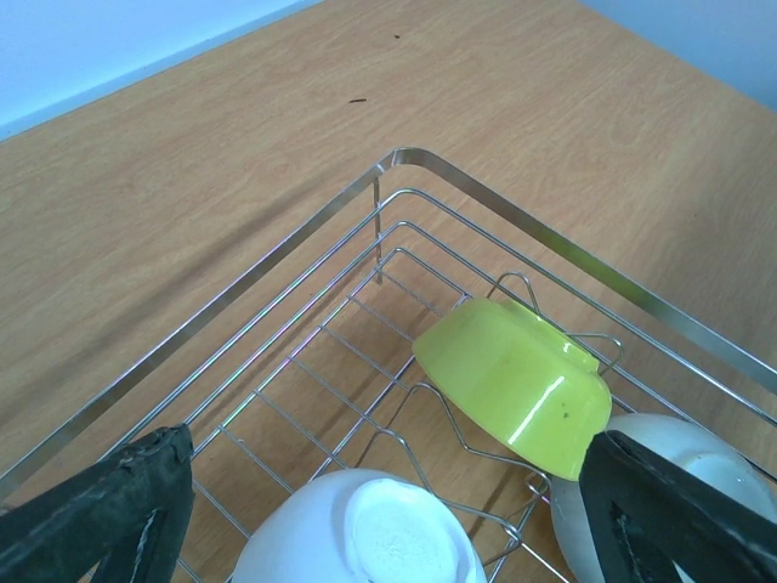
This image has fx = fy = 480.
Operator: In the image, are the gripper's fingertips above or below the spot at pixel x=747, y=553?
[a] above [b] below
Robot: [a]
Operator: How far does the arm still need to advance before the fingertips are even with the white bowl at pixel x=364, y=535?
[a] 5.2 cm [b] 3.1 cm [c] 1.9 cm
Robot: [a]
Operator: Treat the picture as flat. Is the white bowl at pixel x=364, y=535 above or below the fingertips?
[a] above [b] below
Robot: [b]
